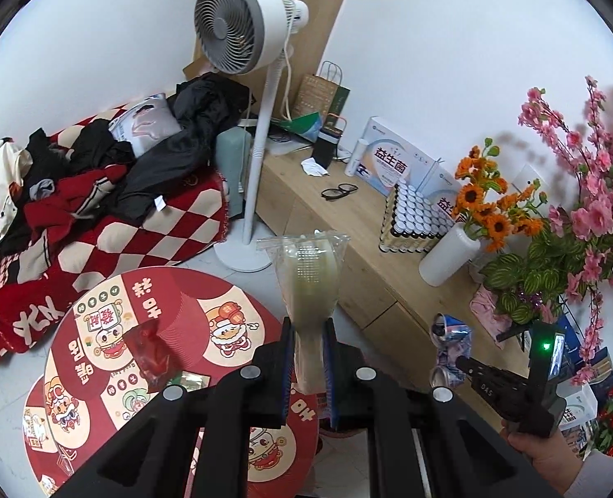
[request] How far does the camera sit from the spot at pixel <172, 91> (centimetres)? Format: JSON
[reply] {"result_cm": 92.6}
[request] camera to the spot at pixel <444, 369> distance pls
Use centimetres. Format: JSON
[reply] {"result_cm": 29.7}
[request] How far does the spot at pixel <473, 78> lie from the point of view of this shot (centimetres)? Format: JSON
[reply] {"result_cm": 54.0}
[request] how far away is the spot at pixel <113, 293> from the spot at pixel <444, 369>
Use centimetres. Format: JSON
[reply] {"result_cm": 63.5}
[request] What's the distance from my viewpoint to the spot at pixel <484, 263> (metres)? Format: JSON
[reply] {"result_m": 0.729}
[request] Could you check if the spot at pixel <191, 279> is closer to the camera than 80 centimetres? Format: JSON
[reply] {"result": true}
